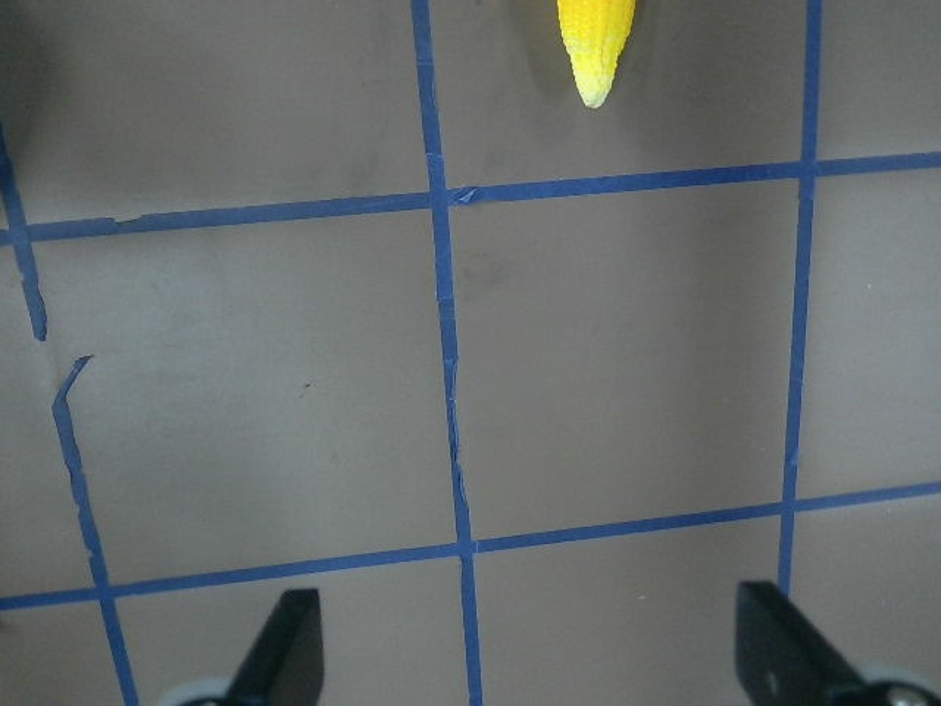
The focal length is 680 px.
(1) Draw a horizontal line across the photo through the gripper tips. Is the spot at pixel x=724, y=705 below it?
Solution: yes
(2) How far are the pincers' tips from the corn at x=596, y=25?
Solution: about 12.4 in
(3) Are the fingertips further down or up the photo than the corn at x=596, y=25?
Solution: down
